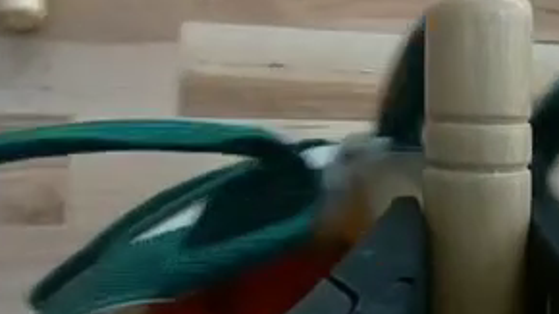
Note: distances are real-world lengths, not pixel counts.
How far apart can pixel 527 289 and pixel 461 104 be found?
0.092 feet

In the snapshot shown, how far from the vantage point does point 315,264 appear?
15.1 centimetres

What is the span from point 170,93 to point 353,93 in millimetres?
80

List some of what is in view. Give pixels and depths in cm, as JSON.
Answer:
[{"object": "round wooden handle", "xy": [479, 278], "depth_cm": 8.7}]

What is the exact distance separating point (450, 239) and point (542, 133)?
0.155 ft

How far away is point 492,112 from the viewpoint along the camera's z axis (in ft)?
0.279

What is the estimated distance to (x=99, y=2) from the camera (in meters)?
0.285

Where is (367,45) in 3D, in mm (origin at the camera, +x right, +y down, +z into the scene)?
(42, -54, 296)

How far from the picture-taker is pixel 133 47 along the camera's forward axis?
0.928 ft

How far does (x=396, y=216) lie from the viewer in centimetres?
9.2

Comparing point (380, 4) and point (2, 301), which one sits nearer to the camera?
point (2, 301)

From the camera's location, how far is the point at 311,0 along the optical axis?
0.978 ft

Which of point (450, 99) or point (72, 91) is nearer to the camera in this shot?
point (450, 99)

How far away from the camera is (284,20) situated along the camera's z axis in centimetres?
29.4

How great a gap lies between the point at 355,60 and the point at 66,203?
0.136 meters

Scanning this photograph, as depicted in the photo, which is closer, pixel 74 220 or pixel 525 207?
pixel 525 207

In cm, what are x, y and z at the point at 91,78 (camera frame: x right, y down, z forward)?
(-7.6, -3.3, 27.7)

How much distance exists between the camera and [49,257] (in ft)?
0.854
